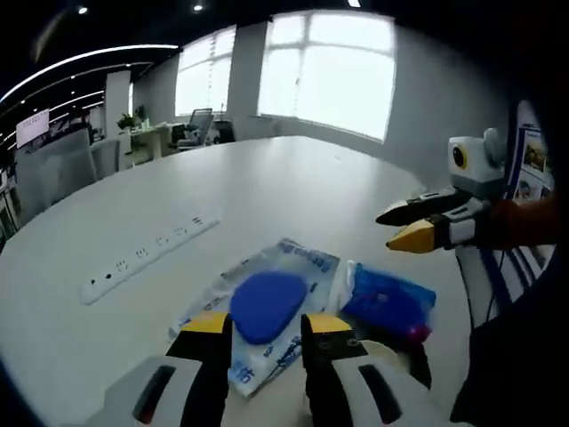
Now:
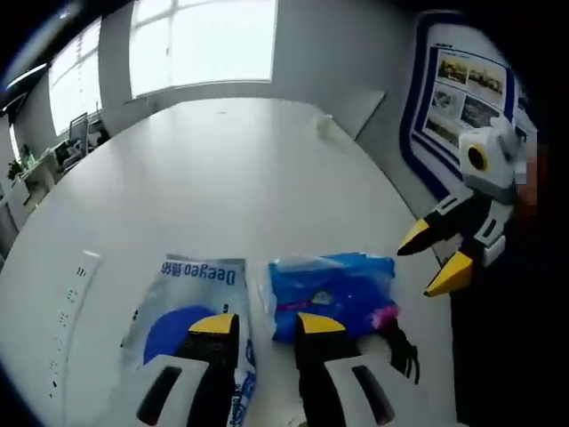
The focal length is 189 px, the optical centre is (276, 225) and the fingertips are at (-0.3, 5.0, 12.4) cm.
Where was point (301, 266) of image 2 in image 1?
[377, 271]
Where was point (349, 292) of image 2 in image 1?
[401, 303]
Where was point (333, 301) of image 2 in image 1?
[389, 304]
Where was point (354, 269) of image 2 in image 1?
[408, 287]
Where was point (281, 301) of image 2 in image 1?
[356, 289]
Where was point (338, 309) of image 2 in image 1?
[390, 310]
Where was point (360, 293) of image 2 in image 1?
[407, 307]
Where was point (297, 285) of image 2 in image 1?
[370, 282]
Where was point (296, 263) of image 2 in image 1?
[374, 269]
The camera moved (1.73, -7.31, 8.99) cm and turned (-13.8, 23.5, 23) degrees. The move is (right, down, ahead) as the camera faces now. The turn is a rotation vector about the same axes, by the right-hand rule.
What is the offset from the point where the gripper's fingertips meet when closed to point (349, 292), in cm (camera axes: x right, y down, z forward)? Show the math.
In image 1: (401, 303)
Lens distortion: significant, but it mostly cancels in the depth
With the camera's turn undone = (401, 303) rotated by (13.8, -23.5, -23) degrees = (316, 216)
Parallax in y = 216 − 292 = -76 px
Pixels from centre = 216 − 225 = -9 px
Depth = (focal length × move down − pixels from centre × move ahead) / parallax = (189 × (-7.31) − (-9) × 8.99) / (-76) = (-1381.59 − (-80.91)) / (-76) = -1300.68 / (-76) = 17.1 cm
Right of the camera ≈ 7.4 cm
Down from the camera ≈ 6.7 cm
Offset = (right, down, depth) − fingertips = (7.4, 6.7, 17.1) − (-0.3, 5.0, 12.4) = (7.7, 1.7, 4.7) cm
Would closing now pinch that exact spot? no
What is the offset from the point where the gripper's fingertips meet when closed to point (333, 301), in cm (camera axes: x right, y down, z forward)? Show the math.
In image 1: (389, 304)
Lens distortion: significant, but it mostly cancels in the depth
With the camera's turn undone = (389, 304) rotated by (13.8, -23.5, -23) degrees = (308, 221)
Parallax in y = 221 − 301 = -80 px
Pixels from centre = 221 − 225 = -4 px
Depth = (focal length × move down − pixels from centre × move ahead) / parallax = (189 × (-7.31) − (-4) × 8.99) / (-80) = (-1381.59 − (-35.96)) / (-80) = -1345.63 / (-80) = 16.8 cm
Right of the camera ≈ 5.6 cm
Down from the camera ≈ 7.4 cm
Offset = (right, down, depth) − fingertips = (5.6, 7.4, 16.8) − (-0.3, 5.0, 12.4) = (5.9, 2.4, 4.4) cm
Would closing now pinch that exact spot? no
